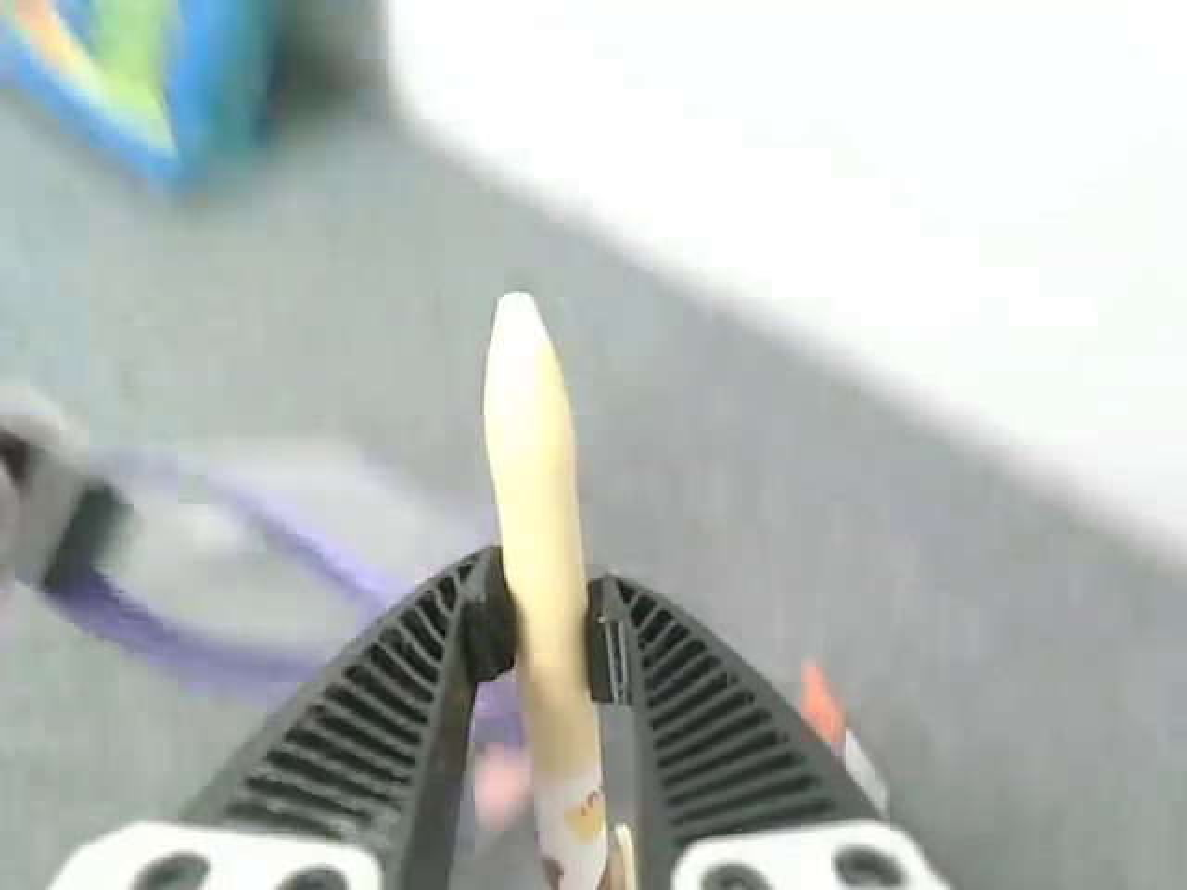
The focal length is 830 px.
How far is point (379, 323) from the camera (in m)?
0.483
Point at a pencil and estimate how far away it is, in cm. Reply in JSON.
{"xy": [527, 466], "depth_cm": 10.8}
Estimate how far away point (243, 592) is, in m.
0.381
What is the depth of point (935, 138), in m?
0.402
